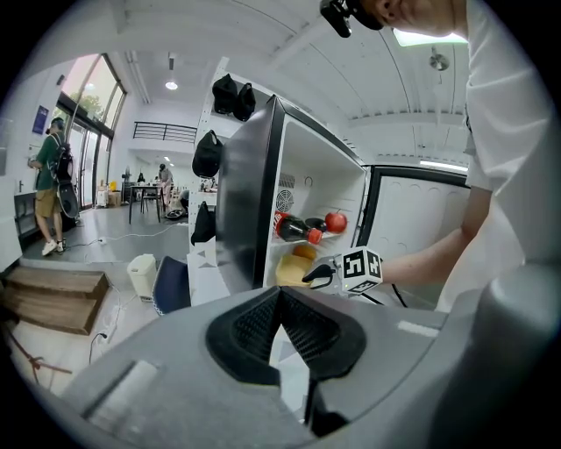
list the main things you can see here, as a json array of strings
["fridge", "bottle with a red cap", "red round fruit", "yellow object", "black gripper jaws", "black and white marker cube", "black bags", "wooden steps", "people", "table"]
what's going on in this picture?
a fisheye view over a gripper's black jaws shows a person in a white shirt beside an open fridge with a bottle and a red fruit inside, in a bright white room with other people in the background.
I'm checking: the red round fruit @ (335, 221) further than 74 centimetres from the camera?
no
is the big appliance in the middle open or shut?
open
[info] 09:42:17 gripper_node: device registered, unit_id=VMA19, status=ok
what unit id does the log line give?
the unit id is VMA19.
